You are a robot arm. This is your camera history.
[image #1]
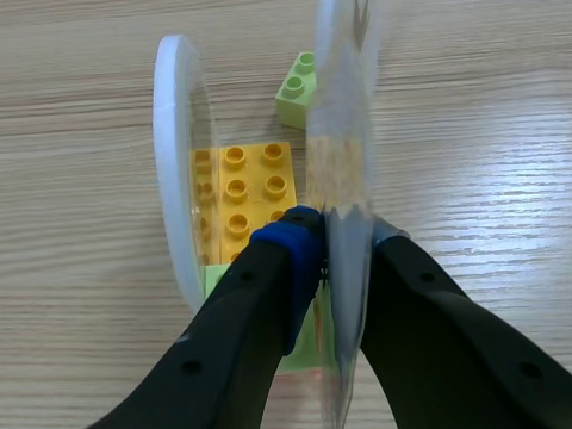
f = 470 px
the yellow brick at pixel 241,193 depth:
208 mm
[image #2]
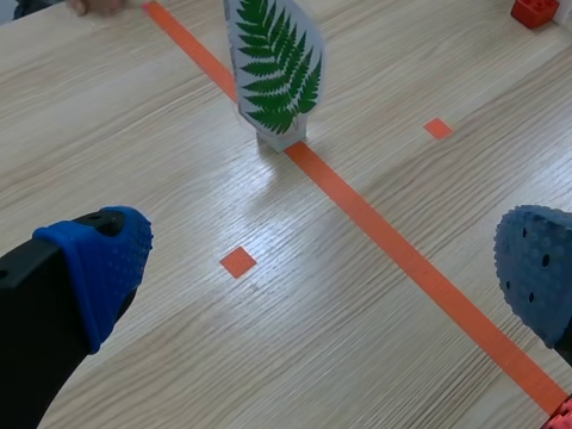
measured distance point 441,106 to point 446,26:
122 mm
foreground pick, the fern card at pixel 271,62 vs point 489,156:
the fern card at pixel 271,62
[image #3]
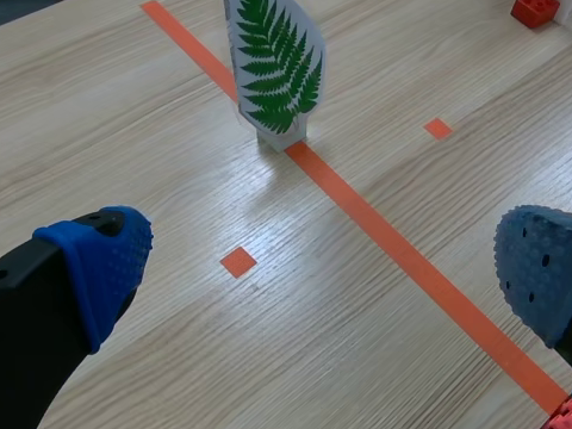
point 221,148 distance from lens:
410 mm
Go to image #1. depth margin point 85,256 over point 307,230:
100 mm
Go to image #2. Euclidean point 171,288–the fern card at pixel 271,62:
181 mm
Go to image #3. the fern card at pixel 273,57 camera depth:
340 mm
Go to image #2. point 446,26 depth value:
499 mm
